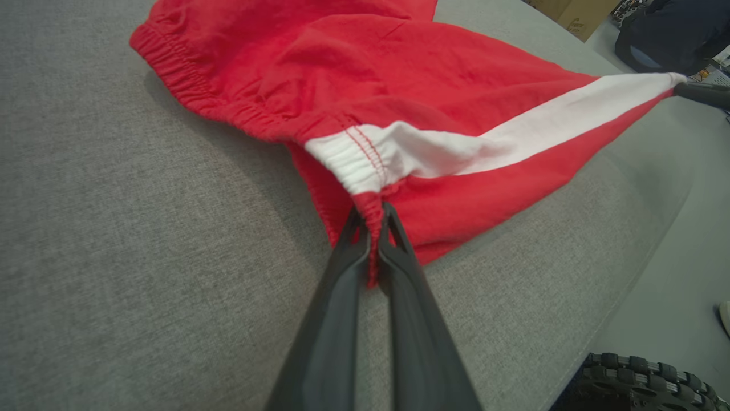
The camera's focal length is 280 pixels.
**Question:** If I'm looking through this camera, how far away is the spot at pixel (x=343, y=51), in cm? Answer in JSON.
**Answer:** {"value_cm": 18.1}

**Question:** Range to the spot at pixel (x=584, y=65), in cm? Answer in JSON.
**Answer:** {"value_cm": 36.6}

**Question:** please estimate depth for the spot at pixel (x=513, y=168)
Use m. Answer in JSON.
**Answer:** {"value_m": 0.177}

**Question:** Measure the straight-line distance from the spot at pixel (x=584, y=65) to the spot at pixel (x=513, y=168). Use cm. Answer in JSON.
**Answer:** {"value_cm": 32.2}

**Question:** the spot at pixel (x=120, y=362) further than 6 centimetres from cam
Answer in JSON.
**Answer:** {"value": true}

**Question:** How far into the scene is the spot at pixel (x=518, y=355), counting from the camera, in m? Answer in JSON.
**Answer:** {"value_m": 0.133}

